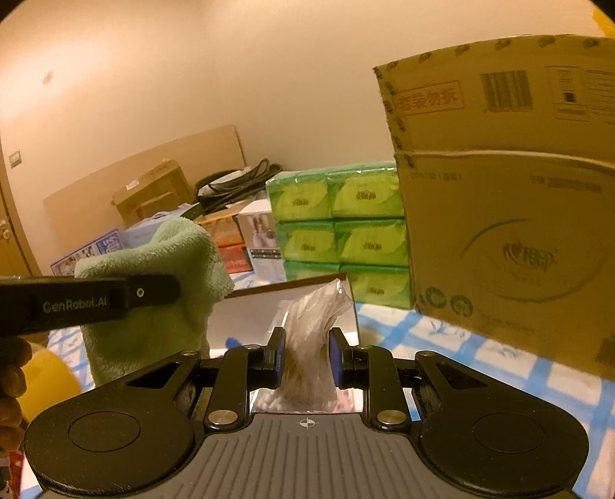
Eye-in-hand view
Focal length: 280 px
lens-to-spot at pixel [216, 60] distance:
153 cm
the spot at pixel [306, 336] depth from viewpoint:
13 cm
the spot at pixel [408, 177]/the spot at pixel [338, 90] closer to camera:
the spot at pixel [408, 177]
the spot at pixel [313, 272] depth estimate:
57 cm
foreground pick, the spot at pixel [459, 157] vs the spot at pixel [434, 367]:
the spot at pixel [434, 367]
